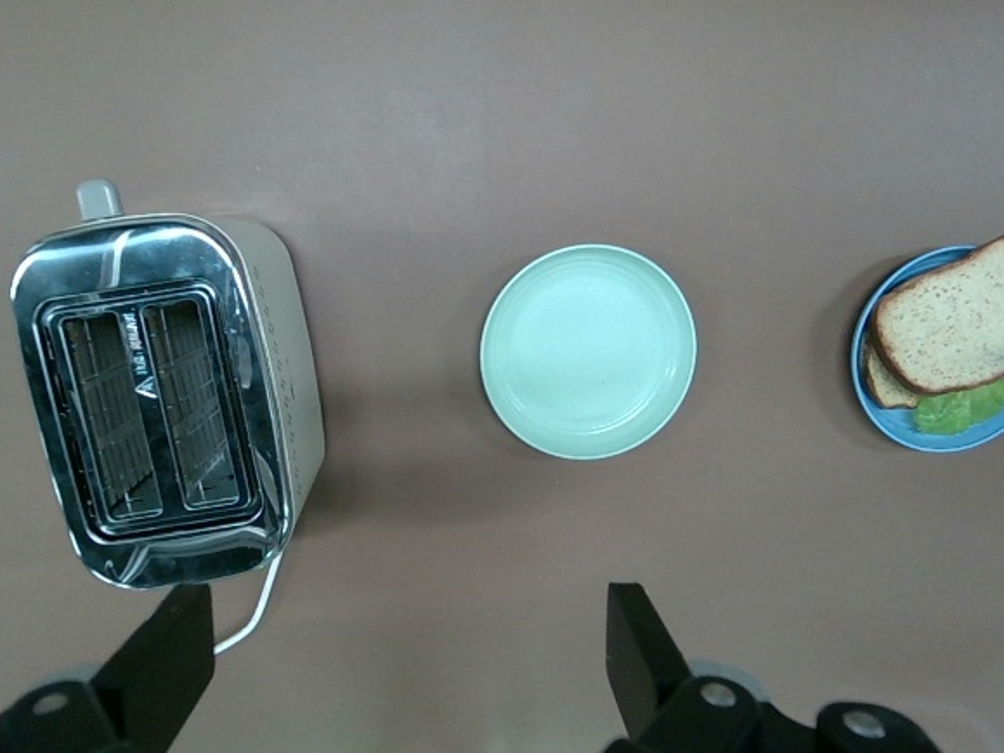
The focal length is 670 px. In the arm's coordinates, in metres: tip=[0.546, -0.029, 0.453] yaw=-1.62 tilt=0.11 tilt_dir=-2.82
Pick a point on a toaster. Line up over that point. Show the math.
Toaster: at (165, 340)
Spot straight below the gripper: (423, 318)
Error right in the picture ≈ -0.175 m
Error up in the picture ≈ 0.011 m (as if seen from straight overhead; perspective puts the point's pixel below the landing spot)
Picture right, in the arm's axes = (cos(yaw), sin(yaw)) = (cos(-1.62), sin(-1.62)) = (-0.049, -0.999)
Picture up, in the arm's axes = (-sin(yaw), cos(yaw)) = (0.999, -0.049)
Move = error right × picture right + error up × picture up = -0.175 × (-0.049, -0.999) + 0.011 × (0.999, -0.049) = (0.020, 0.174) m
New position = tip + move = (0.546, -0.029) + (0.020, 0.174) = (0.566, 0.145) m
Distance to move = √(0.020² + 0.174²) = 0.175 m
Lined up before moving (within 0.02 m)? 0.175 ≥ 0.02, so no
